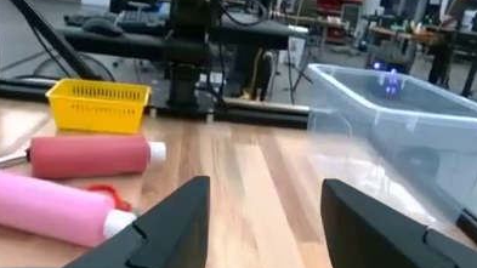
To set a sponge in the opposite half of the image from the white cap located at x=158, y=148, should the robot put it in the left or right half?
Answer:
right
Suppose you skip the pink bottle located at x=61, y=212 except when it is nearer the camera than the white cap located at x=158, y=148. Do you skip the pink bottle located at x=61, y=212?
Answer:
no
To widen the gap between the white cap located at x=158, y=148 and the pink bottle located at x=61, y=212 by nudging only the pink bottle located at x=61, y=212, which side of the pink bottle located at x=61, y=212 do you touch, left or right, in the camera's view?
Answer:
right
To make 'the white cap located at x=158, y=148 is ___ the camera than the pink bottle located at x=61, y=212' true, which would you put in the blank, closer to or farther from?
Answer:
farther from
